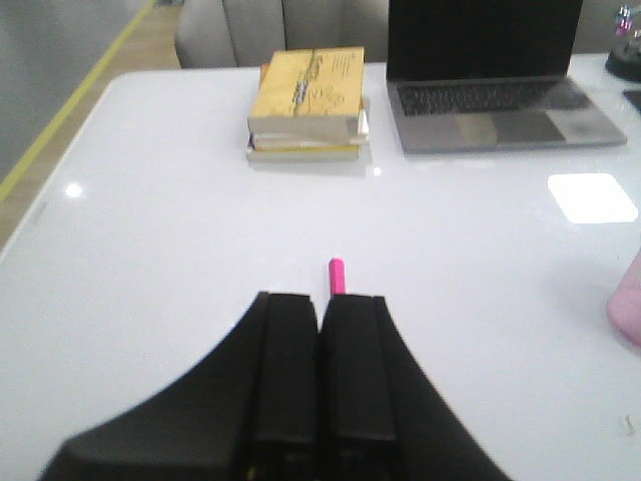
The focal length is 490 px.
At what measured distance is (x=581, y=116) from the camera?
0.71 metres

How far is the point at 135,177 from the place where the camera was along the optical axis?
0.65 meters

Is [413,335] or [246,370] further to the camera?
[413,335]

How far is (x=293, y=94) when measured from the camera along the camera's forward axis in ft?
2.22

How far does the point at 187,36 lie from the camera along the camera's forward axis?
1000 mm

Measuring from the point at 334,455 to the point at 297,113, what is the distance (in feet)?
1.94

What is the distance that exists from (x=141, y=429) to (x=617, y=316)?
484mm

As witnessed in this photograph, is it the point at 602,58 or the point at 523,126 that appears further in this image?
the point at 602,58

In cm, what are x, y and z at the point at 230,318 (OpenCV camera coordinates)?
(-8.8, 9.7, 47.6)

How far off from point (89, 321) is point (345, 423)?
47.2cm

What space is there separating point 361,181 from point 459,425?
560 millimetres

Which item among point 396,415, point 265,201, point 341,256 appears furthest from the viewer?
point 265,201

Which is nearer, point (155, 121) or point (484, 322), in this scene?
point (484, 322)

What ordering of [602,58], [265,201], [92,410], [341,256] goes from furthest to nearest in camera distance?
[602,58]
[265,201]
[341,256]
[92,410]

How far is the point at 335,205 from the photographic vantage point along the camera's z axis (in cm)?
59.6

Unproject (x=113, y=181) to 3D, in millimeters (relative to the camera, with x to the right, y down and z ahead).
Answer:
(-271, -48, 644)

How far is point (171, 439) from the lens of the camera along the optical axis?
0.211ft

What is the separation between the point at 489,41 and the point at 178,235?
0.57 metres

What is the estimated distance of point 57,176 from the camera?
0.66 meters

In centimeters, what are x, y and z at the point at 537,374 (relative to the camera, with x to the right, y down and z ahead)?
(18.4, 13.3, 42.2)

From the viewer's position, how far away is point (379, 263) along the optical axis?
0.52 metres

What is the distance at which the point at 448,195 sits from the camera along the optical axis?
602 mm

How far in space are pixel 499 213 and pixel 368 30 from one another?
642 millimetres
